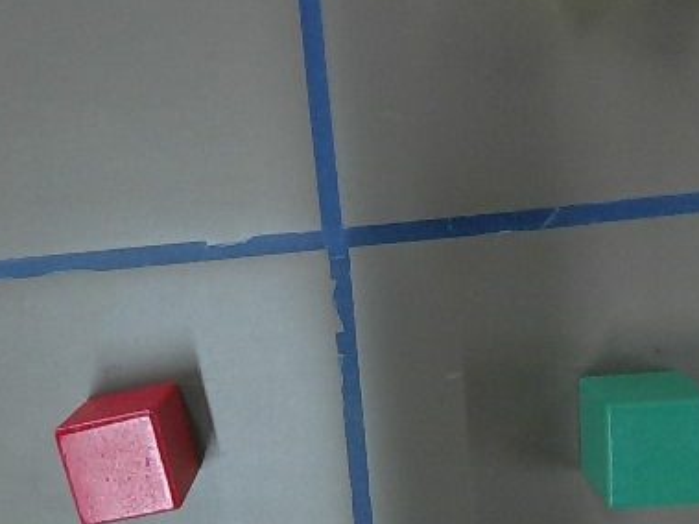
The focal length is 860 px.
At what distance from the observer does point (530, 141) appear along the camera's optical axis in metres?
0.412

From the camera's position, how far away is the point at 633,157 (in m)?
0.412

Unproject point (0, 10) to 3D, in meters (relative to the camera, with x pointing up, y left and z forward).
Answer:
(0.118, 0.164, 0.406)

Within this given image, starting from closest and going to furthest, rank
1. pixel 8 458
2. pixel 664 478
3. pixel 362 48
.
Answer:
pixel 664 478, pixel 362 48, pixel 8 458

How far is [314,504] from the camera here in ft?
1.429

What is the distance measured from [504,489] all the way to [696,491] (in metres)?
0.093

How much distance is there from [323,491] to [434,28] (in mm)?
234

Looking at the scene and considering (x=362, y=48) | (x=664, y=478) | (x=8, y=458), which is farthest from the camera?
(x=8, y=458)

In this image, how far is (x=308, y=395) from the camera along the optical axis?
0.428 metres

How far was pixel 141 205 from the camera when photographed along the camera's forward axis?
1.367ft

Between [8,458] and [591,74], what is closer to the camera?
[591,74]

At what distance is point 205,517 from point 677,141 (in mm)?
298

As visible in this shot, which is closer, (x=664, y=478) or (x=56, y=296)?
(x=664, y=478)

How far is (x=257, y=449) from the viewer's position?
432mm

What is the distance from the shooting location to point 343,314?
1.387 ft

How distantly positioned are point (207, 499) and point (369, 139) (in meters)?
0.201

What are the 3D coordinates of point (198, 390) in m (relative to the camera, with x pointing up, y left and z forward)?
(-0.065, 0.077, 0.429)

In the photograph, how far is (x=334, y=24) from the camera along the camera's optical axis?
406mm

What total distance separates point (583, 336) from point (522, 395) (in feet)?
0.136

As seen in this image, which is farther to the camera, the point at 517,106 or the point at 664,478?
the point at 517,106

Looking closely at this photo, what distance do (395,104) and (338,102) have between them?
0.088ft

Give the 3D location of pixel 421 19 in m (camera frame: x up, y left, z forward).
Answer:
(0.111, -0.033, 0.405)

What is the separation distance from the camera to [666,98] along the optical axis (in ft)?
1.341
